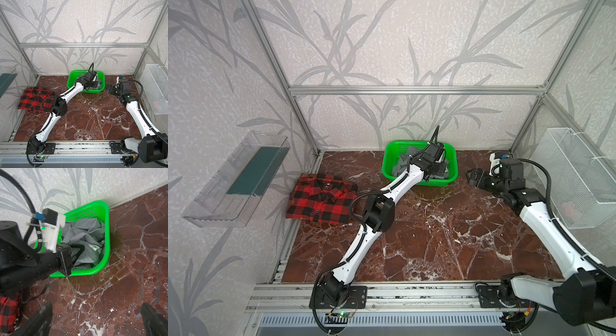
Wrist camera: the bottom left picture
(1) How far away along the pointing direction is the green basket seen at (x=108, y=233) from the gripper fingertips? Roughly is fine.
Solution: Approximately 22 cm.
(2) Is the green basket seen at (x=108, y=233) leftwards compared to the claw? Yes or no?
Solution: No.
